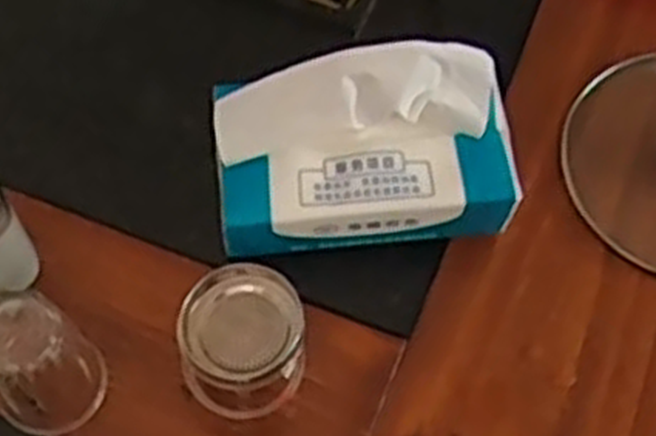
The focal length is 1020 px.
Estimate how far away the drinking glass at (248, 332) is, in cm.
52.1
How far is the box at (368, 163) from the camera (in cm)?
54.8
